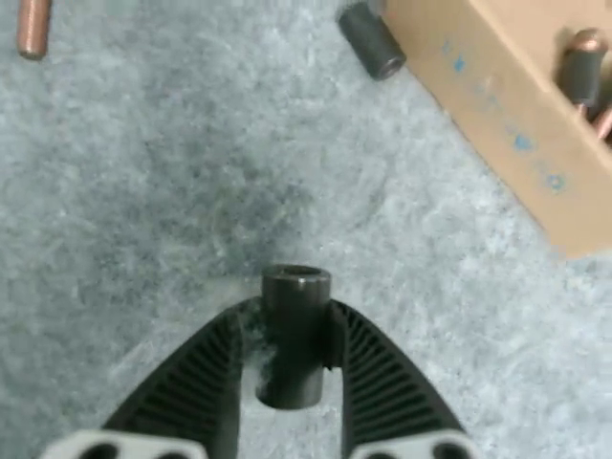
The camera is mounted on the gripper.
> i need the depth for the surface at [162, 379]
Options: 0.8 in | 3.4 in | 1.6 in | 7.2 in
3.4 in
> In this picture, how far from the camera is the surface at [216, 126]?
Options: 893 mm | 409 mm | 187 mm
187 mm
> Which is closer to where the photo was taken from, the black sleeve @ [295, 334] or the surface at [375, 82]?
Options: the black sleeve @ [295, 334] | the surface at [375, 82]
the black sleeve @ [295, 334]
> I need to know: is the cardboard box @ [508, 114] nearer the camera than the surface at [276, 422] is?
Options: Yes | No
No
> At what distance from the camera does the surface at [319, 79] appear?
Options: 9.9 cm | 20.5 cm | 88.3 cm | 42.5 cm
20.5 cm
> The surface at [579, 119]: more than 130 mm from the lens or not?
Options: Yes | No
Yes
